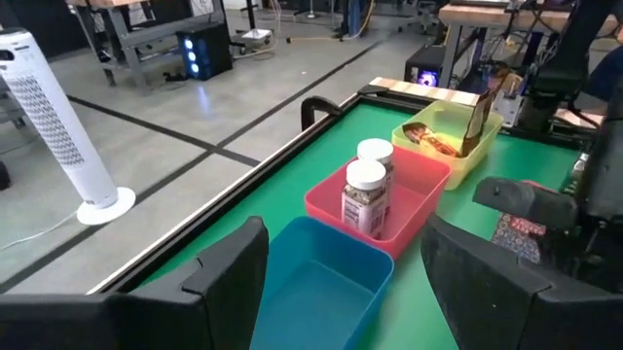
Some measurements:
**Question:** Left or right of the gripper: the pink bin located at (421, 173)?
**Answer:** Right

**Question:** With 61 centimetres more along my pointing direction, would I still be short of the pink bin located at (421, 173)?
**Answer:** No

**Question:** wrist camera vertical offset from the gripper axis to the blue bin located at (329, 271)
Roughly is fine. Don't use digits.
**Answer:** Twenty centimetres down

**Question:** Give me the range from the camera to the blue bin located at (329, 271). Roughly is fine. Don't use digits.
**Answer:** Forty-one centimetres

